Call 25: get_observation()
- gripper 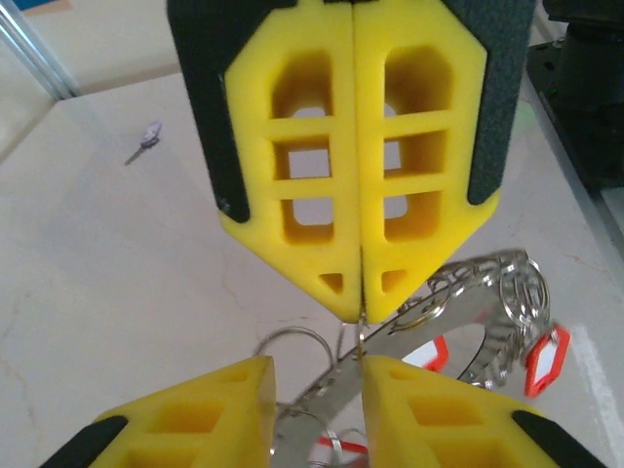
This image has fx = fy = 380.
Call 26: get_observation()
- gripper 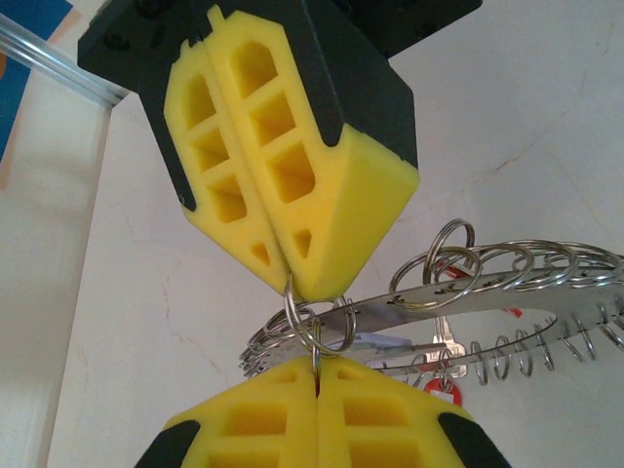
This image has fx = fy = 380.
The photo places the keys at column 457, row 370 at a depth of 222 mm.
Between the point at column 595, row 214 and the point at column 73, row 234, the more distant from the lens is the point at column 73, row 234.
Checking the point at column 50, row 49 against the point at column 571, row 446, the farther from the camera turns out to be the point at column 50, row 49.
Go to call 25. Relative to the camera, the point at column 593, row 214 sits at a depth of 262 mm.
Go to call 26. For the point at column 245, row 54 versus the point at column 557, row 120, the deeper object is the point at column 557, row 120.
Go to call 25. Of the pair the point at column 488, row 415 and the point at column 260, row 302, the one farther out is the point at column 260, row 302.
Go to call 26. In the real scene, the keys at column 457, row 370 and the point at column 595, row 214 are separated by 115 mm, point to point.
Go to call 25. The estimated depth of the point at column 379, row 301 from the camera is 80 mm.
